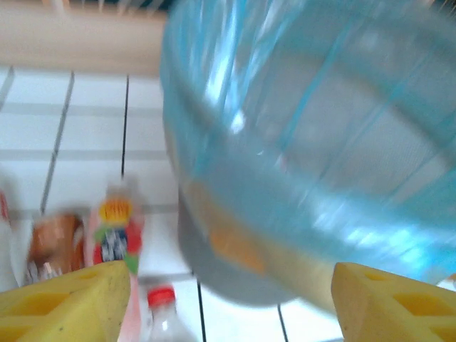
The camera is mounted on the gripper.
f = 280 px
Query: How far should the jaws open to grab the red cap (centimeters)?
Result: approx. 1.9 cm
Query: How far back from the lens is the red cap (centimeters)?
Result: approx. 30.4 cm
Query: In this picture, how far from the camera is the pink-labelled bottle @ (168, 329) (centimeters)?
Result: approx. 31.9 cm
